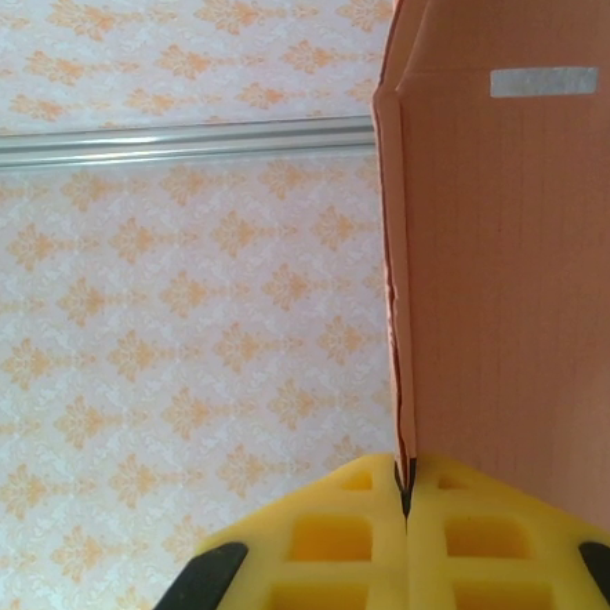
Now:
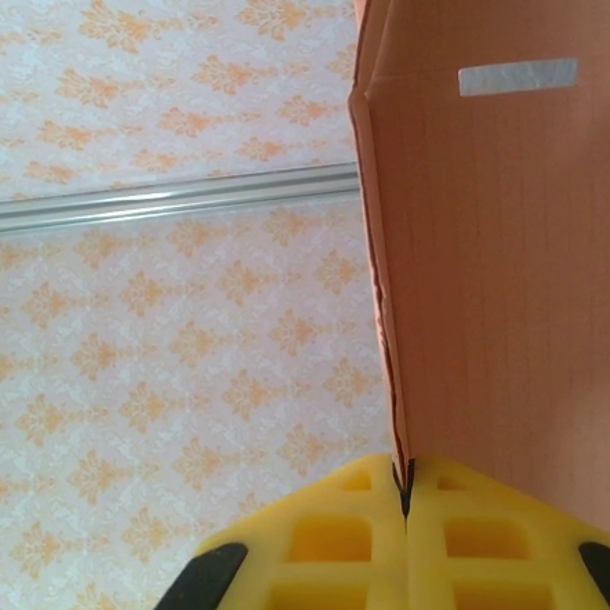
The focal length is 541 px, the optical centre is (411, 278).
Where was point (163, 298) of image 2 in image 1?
[155, 246]
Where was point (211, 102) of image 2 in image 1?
[214, 42]
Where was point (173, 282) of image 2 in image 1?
[165, 230]
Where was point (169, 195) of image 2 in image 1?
[163, 139]
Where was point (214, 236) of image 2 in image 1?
[209, 185]
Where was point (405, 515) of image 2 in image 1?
on the gripper
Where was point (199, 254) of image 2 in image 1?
[193, 203]
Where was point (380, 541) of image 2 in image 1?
on the gripper
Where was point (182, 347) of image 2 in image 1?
[174, 296]
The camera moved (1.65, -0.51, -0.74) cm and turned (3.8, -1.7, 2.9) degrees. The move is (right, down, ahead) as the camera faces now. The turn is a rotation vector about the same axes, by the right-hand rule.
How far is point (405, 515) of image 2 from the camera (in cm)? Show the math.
In image 1: it moves with the camera, so can't triangulate
Depth by eye ≈ 7.0 cm
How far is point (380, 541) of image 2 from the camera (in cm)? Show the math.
In image 1: it moves with the camera, so can't triangulate
Depth by eye ≈ 6.5 cm
